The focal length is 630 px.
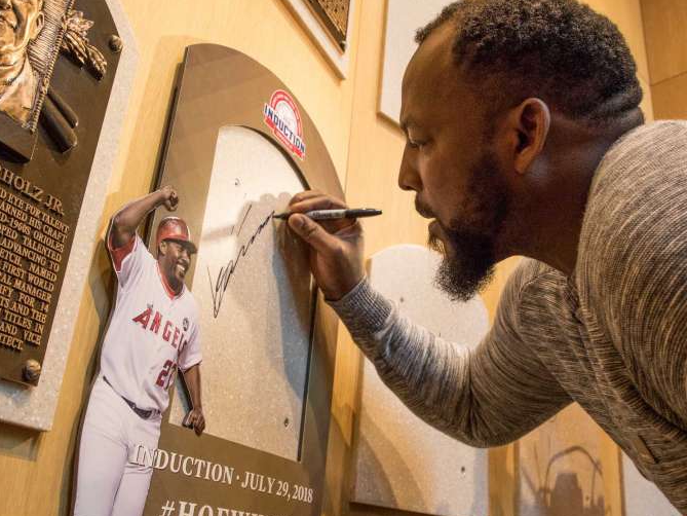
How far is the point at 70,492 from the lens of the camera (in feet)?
2.06

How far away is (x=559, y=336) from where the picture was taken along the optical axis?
92cm

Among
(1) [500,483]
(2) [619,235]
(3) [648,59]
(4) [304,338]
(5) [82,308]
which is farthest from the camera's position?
(3) [648,59]

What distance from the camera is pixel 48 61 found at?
2.08 ft

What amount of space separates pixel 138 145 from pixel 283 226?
0.30m

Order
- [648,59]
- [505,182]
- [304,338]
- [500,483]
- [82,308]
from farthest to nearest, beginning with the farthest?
[648,59], [500,483], [304,338], [505,182], [82,308]

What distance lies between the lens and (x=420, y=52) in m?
0.93

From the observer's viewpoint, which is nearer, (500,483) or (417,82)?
(417,82)

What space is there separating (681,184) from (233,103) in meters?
0.60

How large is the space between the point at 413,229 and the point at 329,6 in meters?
0.49

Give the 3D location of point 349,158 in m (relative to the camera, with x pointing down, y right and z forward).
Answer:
(-0.20, 0.01, 1.28)

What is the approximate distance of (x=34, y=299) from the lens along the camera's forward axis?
59 centimetres

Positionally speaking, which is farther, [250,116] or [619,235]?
[250,116]

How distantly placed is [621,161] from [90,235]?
1.79ft

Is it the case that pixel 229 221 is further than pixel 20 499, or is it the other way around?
pixel 229 221

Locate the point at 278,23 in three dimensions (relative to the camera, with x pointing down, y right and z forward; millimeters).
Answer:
(-411, -114, 1105)

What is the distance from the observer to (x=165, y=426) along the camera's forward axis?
72 cm

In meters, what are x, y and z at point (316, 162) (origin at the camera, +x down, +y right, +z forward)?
(-0.17, -0.05, 1.12)

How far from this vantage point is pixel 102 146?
2.30 ft

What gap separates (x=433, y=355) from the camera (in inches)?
44.6

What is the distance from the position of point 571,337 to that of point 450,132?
315 millimetres

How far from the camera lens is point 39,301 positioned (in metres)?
0.60

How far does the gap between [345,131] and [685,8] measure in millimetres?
2315
